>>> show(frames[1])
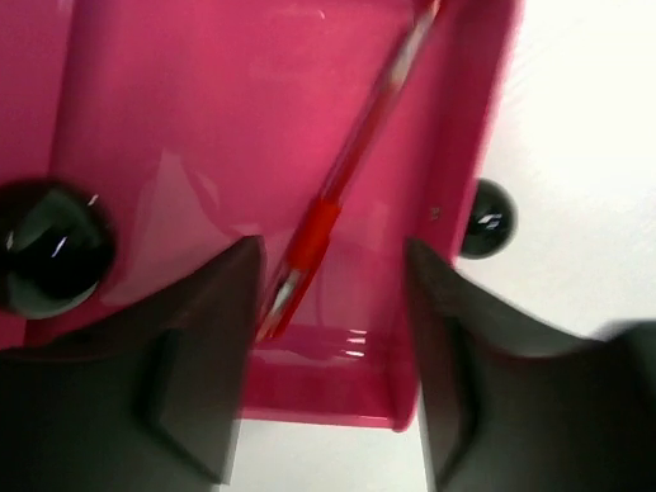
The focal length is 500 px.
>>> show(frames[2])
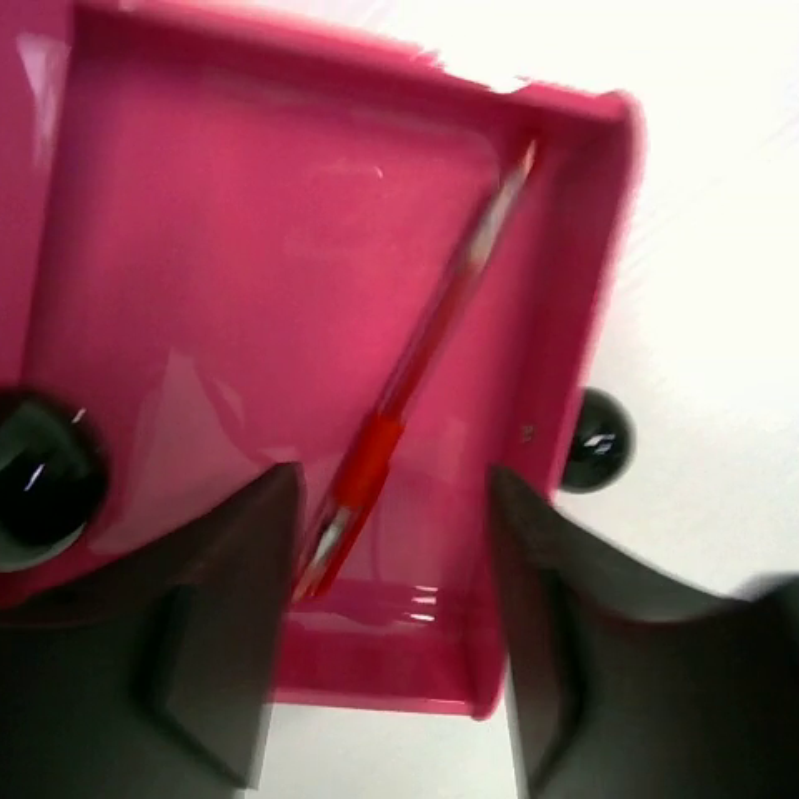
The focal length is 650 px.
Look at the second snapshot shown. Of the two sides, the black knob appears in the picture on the left.
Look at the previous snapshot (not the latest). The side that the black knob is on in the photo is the left.
